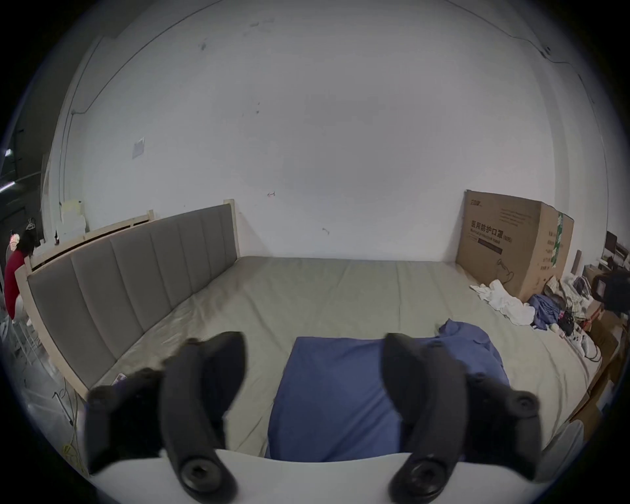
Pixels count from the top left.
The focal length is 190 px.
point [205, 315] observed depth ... 588 millimeters
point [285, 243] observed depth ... 1189 millimeters
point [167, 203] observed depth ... 1170 millimeters
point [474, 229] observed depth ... 864 millimeters
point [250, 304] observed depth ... 675 millimeters
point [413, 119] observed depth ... 829 millimeters
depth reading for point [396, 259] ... 1138 millimeters
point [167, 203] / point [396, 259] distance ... 1774 millimeters
